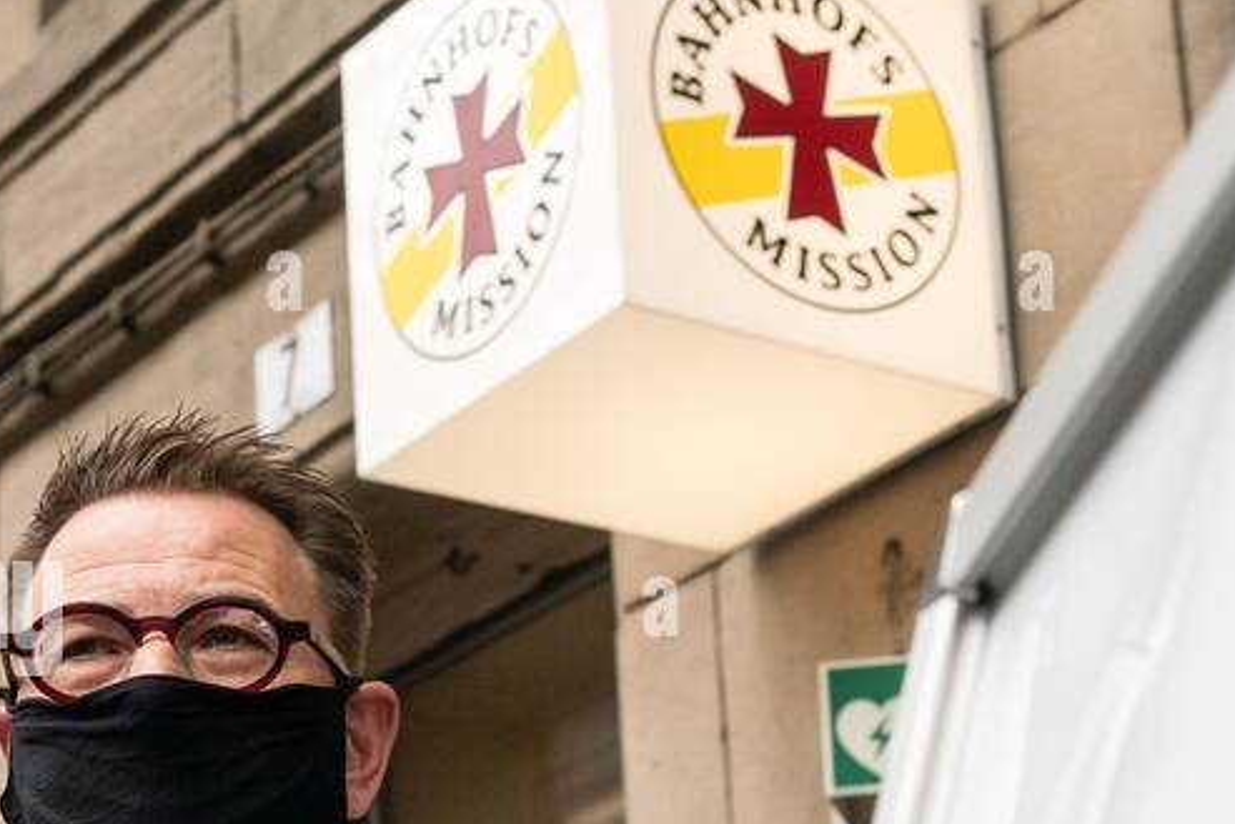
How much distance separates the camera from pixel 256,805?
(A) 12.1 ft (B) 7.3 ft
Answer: (B) 7.3 ft
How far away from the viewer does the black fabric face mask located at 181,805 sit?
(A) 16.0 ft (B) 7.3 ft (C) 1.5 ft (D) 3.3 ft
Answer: (B) 7.3 ft
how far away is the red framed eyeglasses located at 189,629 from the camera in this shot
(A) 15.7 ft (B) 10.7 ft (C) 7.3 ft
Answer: (C) 7.3 ft
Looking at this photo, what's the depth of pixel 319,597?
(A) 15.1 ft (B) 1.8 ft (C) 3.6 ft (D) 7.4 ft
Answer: (D) 7.4 ft
